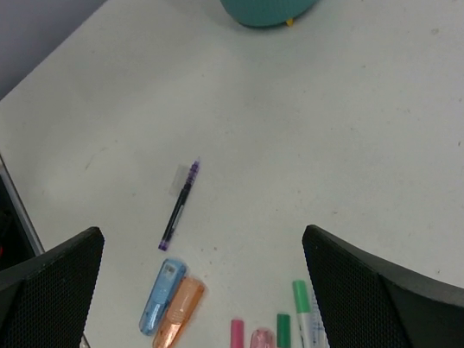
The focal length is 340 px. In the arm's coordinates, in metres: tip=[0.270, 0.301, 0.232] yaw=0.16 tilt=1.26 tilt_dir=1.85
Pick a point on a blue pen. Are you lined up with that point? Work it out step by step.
Blue pen: pixel (174, 269)
Spot straight below the gripper: (282, 275)
Gap right in the image ≈ -0.116 m
Gap up in the image ≈ 0.010 m
Image right, in the arm's axes = (cos(yaw), sin(yaw)) = (cos(0.16), sin(0.16)) = (0.987, 0.159)
Image up, in the arm's axes = (-sin(yaw), cos(yaw)) = (-0.159, 0.987)
Move = gap right * image right + gap up * image up = -0.116 * (0.987, 0.159) + 0.010 * (-0.159, 0.987) = (-0.116, -0.009) m
New position = tip + move = (0.270, 0.301) + (-0.116, -0.009) = (0.154, 0.292) m
Length of the move = sqrt((-0.116)^2 + (-0.009)^2) = 0.116 m
Lined up (within 0.02 m)? 0.116 >= 0.02, so no
